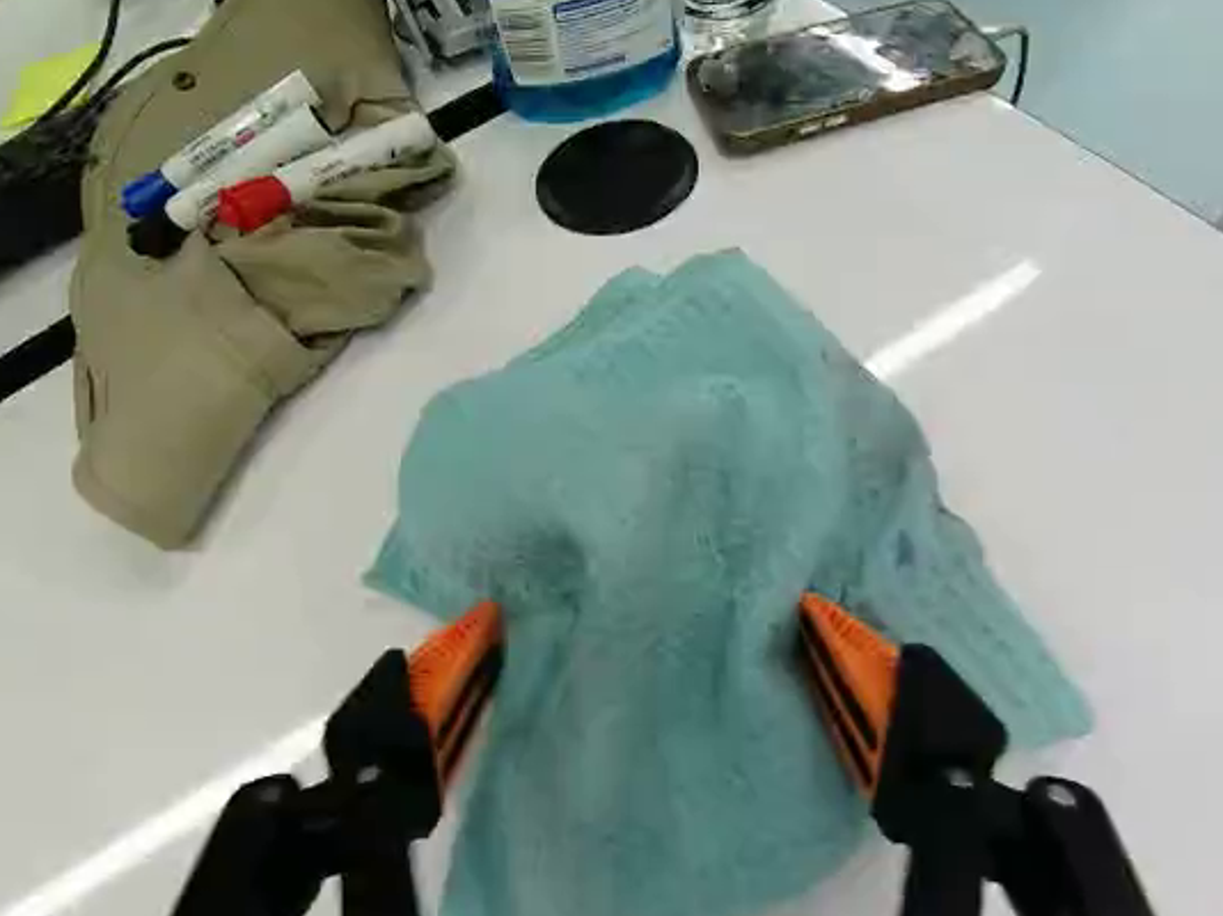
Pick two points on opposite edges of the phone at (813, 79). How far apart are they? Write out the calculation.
True span: about 16.6 cm
Edges: (700, 111), (982, 33)
Span in pixels = sqrt((982 - 700)^2 + (111 - 33)^2) = 293 px
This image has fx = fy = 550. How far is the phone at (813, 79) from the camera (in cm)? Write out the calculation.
Depth = focal length * true span / span in pixels = 550 * 16.6 / 293 = 31.2 cm
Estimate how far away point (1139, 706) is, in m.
0.175
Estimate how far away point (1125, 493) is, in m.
0.203
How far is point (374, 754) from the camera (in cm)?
11.6
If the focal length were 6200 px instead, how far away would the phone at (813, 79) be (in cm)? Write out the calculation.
Depth = focal length * true span / span in pixels = 6200 * 16.6 / 293 = 351.3 cm
